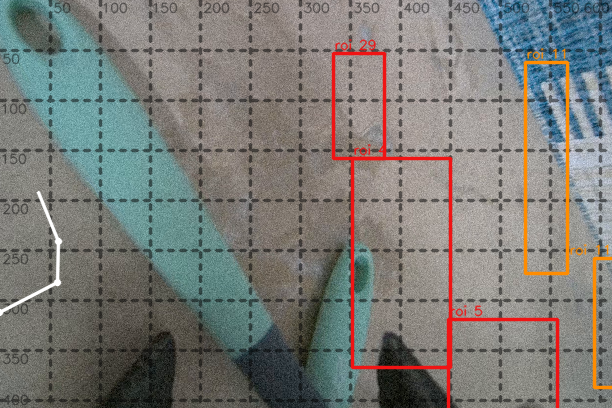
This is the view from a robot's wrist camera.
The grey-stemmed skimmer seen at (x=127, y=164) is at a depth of 9 centimeters.
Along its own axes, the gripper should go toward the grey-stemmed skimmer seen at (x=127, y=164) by 4 centimeters left and 5 centimeters up.
